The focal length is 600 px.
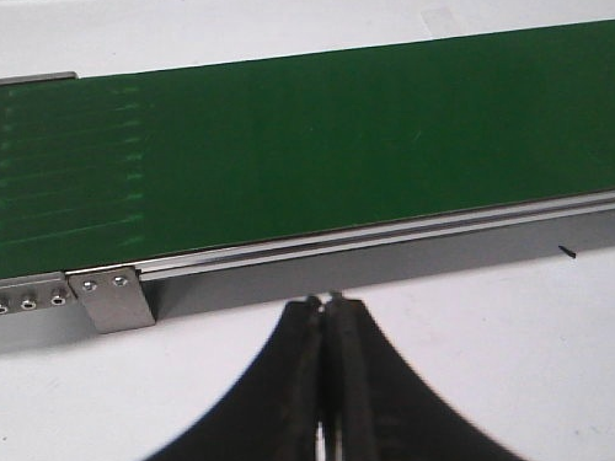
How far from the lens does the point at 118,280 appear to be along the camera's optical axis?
0.33 m

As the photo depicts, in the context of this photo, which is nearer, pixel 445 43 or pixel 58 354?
pixel 58 354

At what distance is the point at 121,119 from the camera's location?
383mm

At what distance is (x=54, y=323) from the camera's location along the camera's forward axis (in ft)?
1.25

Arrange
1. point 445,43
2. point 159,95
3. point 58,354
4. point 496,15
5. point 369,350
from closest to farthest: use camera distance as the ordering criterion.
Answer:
1. point 369,350
2. point 58,354
3. point 159,95
4. point 445,43
5. point 496,15

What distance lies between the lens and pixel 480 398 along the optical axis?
35.6 centimetres

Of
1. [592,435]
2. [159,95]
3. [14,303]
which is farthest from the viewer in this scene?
[159,95]

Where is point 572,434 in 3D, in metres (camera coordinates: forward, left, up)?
(0.345, -0.150, -0.115)

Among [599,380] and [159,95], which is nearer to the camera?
[599,380]

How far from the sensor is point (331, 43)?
1.739ft

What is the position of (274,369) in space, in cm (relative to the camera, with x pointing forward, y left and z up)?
(9.1, 0.5, -2.1)

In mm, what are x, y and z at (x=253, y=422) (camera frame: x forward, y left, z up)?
(76, 7, -24)

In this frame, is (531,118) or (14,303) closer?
(14,303)

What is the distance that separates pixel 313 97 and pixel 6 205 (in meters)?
0.19

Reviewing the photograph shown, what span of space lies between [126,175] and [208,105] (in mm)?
72

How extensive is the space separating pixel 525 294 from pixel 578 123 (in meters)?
0.12

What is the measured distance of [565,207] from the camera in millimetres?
358

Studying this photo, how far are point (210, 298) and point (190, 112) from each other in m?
0.12

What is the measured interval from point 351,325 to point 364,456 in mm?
36

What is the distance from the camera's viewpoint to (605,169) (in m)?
0.36

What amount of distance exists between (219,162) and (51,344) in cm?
14.9

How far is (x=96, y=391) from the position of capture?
14.06 inches

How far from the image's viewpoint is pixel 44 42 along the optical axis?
525 millimetres
